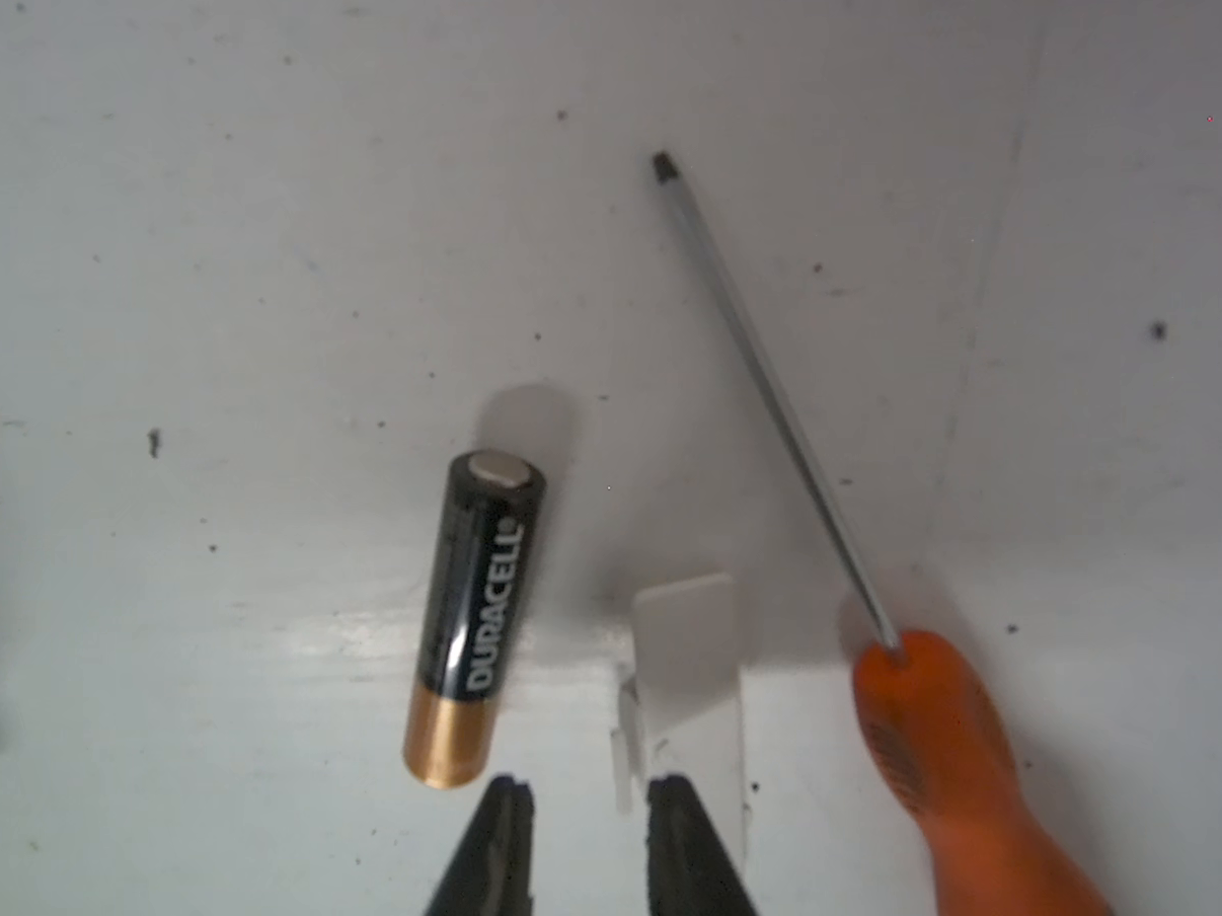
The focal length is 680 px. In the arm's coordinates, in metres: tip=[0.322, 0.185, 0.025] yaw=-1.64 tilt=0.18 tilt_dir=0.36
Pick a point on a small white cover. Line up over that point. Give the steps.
Small white cover: pixel (693, 676)
Going straight down, the gripper lands at: (590, 695)
Offset right in the image: about 0.018 m
Offset up in the image: about 0.005 m
Image right, in the arm's axes = (cos(yaw), sin(yaw)) = (cos(-1.64), sin(-1.64)) = (-0.069, -0.998)
Image up, in the arm's axes = (-sin(yaw), cos(yaw)) = (0.998, -0.069)
Move = offset right * image right + offset up * image up = 0.018 * (-0.069, -0.998) + 0.005 * (0.998, -0.069) = (0.004, -0.018) m
Target = tip + move = (0.322, 0.185) + (0.004, -0.018) = (0.326, 0.167) m
Length of the move = sqrt(0.004^2 + (-0.018)^2) = 0.018 m
Lined up before the move (within 0.02 m)? 0.018 < 0.02, so yes
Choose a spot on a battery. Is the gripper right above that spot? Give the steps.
Battery: pixel (472, 621)
Going straight down, the gripper lands at: (590, 695)
Offset right in the image: about -0.016 m
Offset up in the image: about 0.023 m
Image right, in the arm's axes = (cos(yaw), sin(yaw)) = (cos(-1.64), sin(-1.64)) = (-0.069, -0.998)
Image up, in the arm's axes = (-sin(yaw), cos(yaw)) = (0.998, -0.069)
Move = offset right * image right + offset up * image up = -0.016 * (-0.069, -0.998) + 0.023 * (0.998, -0.069) = (0.024, 0.014) m
Target = tip + move = (0.322, 0.185) + (0.024, 0.014) = (0.346, 0.199) m
Length of the move = sqrt(0.024^2 + 0.014^2) = 0.028 m
Lined up (within 0.02 m)? 0.028 >= 0.02, so no
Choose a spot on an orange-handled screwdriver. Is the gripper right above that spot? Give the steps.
Orange-handled screwdriver: pixel (965, 768)
Going straight down, the gripper lands at: (590, 695)
Offset right in the image: about 0.054 m
Offset up in the image: about 0.007 m (as if seen from straight overhead; perspective puts the point's pixel below the landing spot)
Image right, in the arm's axes = (cos(yaw), sin(yaw)) = (cos(-1.64), sin(-1.64)) = (-0.069, -0.998)
Image up, in the arm's axes = (-sin(yaw), cos(yaw)) = (0.998, -0.069)
Move = offset right * image right + offset up * image up = 0.054 * (-0.069, -0.998) + 0.007 * (0.998, -0.069) = (0.003, -0.054) m
Target = tip + move = (0.322, 0.185) + (0.003, -0.054) = (0.325, 0.131) m
Length of the move = sqrt(0.003^2 + (-0.054)^2) = 0.054 m
Lined up (within 0.02 m)? 0.054 >= 0.02, so no
